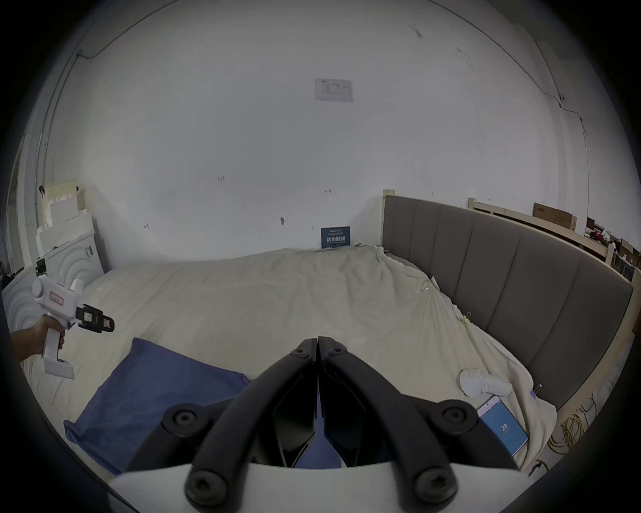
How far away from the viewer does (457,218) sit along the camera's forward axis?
18.83 inches

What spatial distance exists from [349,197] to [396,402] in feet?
3.677

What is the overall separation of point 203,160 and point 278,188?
498mm

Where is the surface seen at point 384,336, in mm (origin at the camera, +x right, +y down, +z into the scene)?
(157, 199, 430)

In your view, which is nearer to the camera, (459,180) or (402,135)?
(402,135)

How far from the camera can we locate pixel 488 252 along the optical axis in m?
0.362

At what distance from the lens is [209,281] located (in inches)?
29.29

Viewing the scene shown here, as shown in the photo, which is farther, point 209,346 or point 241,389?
point 209,346

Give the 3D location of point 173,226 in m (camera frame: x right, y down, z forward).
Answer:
(-0.952, -0.194, 0.974)

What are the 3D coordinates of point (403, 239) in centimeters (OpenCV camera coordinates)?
(37.8, -8.2, 82.2)

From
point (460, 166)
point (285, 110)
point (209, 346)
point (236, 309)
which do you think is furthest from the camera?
point (460, 166)

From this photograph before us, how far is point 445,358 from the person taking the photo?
1.091 ft

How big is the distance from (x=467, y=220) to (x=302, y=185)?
2.778 ft

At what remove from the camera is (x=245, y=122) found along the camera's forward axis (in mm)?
841

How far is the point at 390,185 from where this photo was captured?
108.7 centimetres

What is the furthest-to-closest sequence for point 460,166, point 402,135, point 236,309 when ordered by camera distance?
1. point 460,166
2. point 402,135
3. point 236,309

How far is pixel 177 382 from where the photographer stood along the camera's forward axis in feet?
0.932

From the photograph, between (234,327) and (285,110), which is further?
(285,110)

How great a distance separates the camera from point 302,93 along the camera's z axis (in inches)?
32.30

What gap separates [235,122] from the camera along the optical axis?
2.718 feet

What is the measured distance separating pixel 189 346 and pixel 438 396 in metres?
0.601

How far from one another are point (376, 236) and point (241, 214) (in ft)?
2.777

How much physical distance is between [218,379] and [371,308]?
0.446 m
